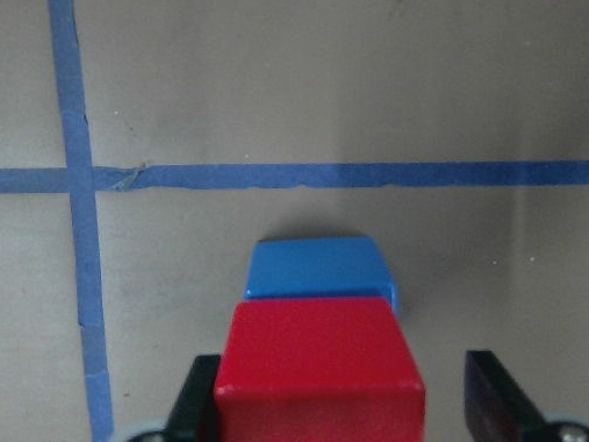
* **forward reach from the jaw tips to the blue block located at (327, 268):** 0.031 m
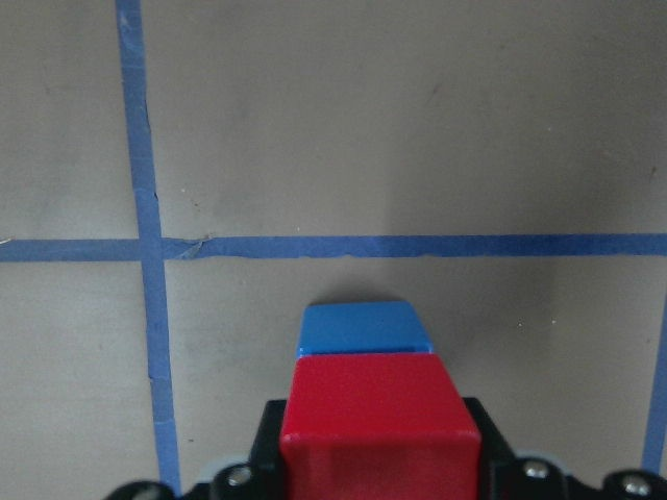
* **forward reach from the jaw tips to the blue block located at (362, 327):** 0.034 m
